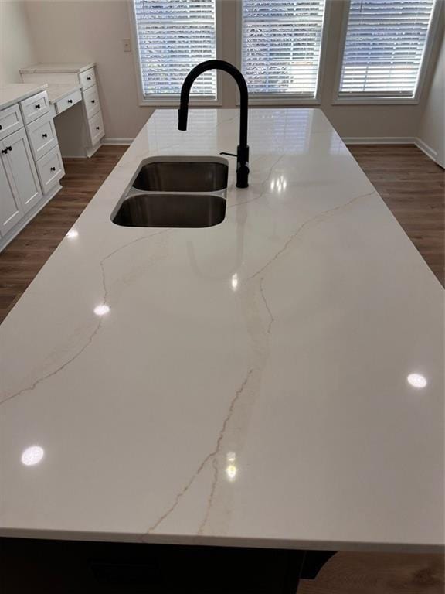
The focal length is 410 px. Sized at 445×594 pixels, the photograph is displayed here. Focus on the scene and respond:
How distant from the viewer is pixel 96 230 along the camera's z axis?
1.26 metres

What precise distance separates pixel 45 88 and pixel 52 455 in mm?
3796

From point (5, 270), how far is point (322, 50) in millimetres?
4054

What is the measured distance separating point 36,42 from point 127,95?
3.60 feet

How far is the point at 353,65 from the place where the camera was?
4.67 meters

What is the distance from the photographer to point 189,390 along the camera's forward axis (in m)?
0.74

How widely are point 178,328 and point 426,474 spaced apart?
519 millimetres

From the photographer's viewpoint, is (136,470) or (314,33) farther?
(314,33)

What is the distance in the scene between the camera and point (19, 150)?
324 centimetres

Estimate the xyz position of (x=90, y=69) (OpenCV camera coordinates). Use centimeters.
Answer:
(-149, -256, 462)

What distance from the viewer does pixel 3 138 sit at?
118 inches

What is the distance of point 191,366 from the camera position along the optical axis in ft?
2.60

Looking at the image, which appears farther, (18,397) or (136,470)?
(18,397)

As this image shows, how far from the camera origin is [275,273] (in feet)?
3.46

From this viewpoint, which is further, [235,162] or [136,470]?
[235,162]

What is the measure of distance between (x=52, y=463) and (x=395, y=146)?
5.47 m

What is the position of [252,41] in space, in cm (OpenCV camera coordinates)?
(33, -283, 455)

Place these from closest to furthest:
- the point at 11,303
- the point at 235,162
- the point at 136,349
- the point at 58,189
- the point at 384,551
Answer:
the point at 384,551, the point at 136,349, the point at 235,162, the point at 11,303, the point at 58,189

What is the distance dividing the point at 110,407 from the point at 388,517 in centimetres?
46

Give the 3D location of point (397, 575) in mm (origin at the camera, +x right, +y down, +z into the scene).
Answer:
(600, 953, 1405)

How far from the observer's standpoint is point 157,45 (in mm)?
4613

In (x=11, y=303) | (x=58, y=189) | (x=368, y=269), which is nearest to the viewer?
(x=368, y=269)

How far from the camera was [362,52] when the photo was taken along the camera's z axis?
181 inches
